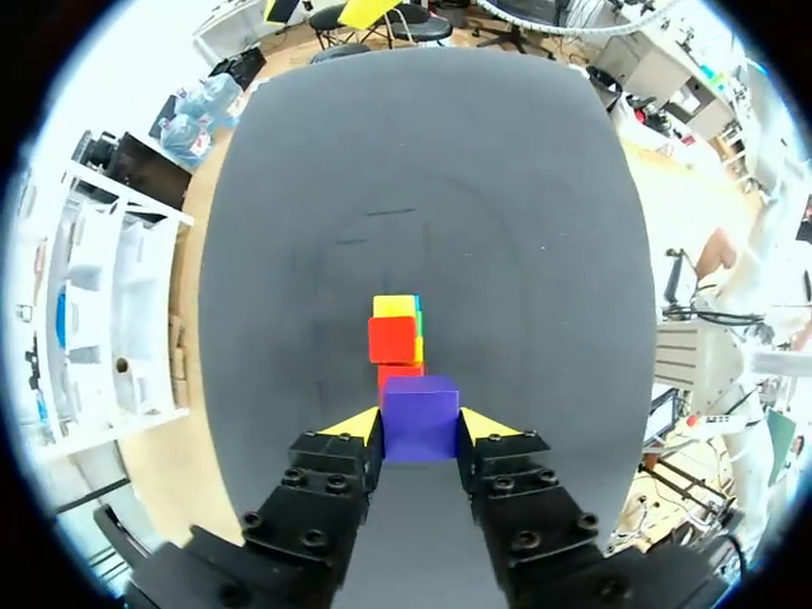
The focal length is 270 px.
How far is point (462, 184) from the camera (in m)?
0.298
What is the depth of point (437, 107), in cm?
30.7
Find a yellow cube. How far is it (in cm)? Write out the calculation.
Pixel: (393, 305)
Edges: (373, 305), (415, 305)
Size in the image = 415 - 373 = 42 px
Physical size ≈ 3.2 cm
Depth = focal length · physical size / size in the image = 270 · 3.2 / 42 = 20.6 cm
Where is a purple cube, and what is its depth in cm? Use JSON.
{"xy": [421, 405], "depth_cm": 9.6}
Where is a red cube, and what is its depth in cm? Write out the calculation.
Pixel: (393, 335)
Edges: (392, 317), (392, 363)
Size in the image = 363 - 317 = 46 px
Physical size ≈ 3.0 cm
Depth = focal length · physical size / size in the image = 270 · 3.0 / 46 = 17.6 cm
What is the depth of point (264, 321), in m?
0.298
